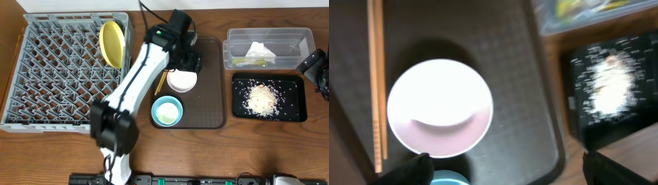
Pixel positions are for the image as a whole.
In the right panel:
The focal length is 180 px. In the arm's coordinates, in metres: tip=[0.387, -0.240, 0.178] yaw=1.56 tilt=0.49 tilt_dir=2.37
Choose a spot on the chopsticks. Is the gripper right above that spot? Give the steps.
Chopsticks: at (377, 82)
Where the gripper would land: (463, 109)
Offset right in the image ≈ -0.107 m
Offset up in the image ≈ 0.040 m
Image right, in the arm's axes = (cos(yaw), sin(yaw)) = (cos(1.56), sin(1.56)) = (0.011, 1.000)
Image up, in the arm's axes = (-sin(yaw), cos(yaw)) = (-1.000, 0.011)
Move = offset right · image right + offset up · image up = -0.107 · (0.011, 1.000) + 0.040 · (-1.000, 0.011) = (-0.041, -0.107) m
New position = tip + move = (0.387, -0.240) + (-0.041, -0.107) = (0.346, -0.347) m
Length of the move = √((-0.041)² + (-0.107)²) = 0.115 m
Lined up (within 0.02 m)? 0.115 ≥ 0.02, so no
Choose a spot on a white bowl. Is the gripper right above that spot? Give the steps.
White bowl: at (439, 107)
Where the gripper would land: (463, 109)
Offset right in the image ≈ -0.033 m
Offset up in the image ≈ 0.004 m
Image right, in the arm's axes = (cos(yaw), sin(yaw)) = (cos(1.56), sin(1.56)) = (0.011, 1.000)
Image up, in the arm's axes = (-sin(yaw), cos(yaw)) = (-1.000, 0.011)
Move = offset right · image right + offset up · image up = -0.033 · (0.011, 1.000) + 0.004 · (-1.000, 0.011) = (-0.004, -0.033) m
New position = tip + move = (0.387, -0.240) + (-0.004, -0.033) = (0.383, -0.273) m
Length of the move = √((-0.004)² + (-0.033)²) = 0.033 m
Lined up (within 0.02 m)? 0.033 ≥ 0.02, so no
